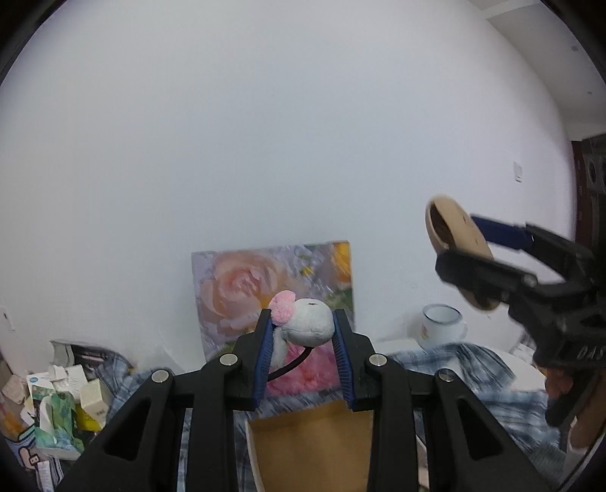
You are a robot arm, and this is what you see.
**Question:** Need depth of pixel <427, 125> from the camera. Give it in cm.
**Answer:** Somewhere near 49.9 centimetres.

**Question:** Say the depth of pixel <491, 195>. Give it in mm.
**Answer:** Pixel <491, 195> sits about 621 millimetres away.

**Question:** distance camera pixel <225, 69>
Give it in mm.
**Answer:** Somewhere near 347 millimetres.

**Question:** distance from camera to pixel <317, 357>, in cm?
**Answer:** Its depth is about 42.0 centimetres.

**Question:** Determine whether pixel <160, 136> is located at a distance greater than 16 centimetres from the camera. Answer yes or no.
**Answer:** yes

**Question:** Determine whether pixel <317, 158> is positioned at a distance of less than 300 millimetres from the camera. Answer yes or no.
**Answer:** no

